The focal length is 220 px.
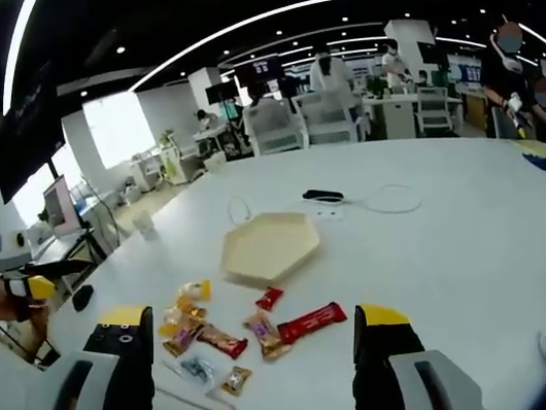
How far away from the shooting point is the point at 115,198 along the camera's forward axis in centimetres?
385.4

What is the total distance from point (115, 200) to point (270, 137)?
12.696 feet

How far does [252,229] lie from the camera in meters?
0.510

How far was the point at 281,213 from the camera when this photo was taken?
19.85 inches

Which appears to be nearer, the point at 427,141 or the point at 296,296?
the point at 296,296

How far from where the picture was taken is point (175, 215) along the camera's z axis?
744 mm

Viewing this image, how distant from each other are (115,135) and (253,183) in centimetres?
482.9

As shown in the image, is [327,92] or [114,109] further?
[114,109]

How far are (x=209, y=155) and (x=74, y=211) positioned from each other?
3.266 metres

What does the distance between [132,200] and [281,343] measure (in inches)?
183.13

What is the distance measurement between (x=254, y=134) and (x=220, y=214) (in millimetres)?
1568

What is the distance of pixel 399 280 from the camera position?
29.2 cm

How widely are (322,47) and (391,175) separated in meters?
1.993

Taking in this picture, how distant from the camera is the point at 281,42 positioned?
4.584 m

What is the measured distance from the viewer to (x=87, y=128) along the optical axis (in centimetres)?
316.9

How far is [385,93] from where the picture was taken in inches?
93.43

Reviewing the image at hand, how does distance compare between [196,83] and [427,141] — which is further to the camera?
[196,83]

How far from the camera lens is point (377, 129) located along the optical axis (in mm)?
2510

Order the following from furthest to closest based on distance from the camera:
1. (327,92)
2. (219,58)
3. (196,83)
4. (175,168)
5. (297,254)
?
(196,83), (219,58), (175,168), (327,92), (297,254)

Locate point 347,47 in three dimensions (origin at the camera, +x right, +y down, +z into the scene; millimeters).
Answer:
(2214, -4402, 4716)

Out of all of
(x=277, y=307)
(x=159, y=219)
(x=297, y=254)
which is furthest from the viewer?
(x=159, y=219)

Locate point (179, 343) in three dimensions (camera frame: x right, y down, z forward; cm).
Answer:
(-14.0, 21.6, 26.5)

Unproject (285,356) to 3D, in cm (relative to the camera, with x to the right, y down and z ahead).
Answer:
(2.2, 20.2, 23.9)
